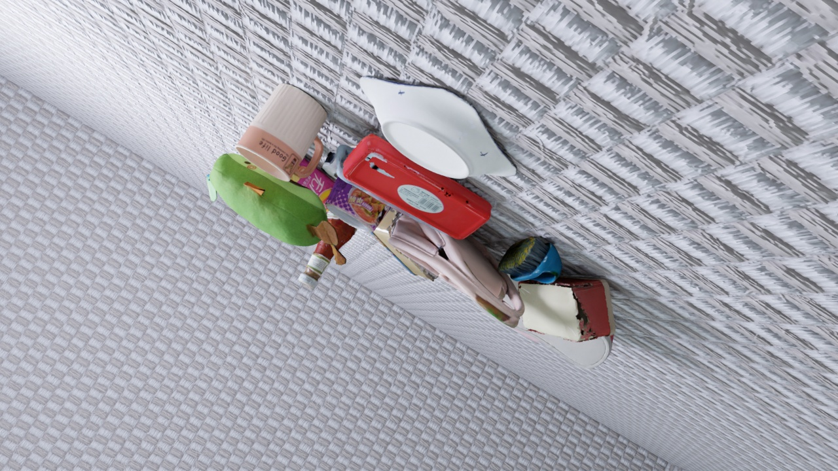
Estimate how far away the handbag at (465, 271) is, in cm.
90.8
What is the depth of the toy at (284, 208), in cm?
88.3
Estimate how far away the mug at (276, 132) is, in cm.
82.4
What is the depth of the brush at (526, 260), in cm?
86.5
